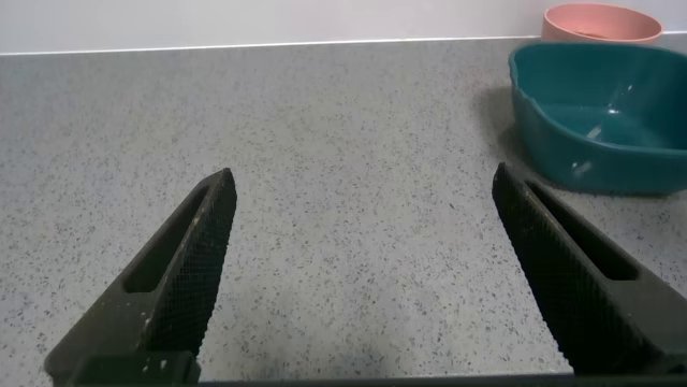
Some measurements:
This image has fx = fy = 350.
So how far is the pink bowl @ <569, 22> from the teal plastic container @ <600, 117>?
20.7 centimeters
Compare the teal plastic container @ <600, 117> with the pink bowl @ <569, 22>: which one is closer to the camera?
The teal plastic container
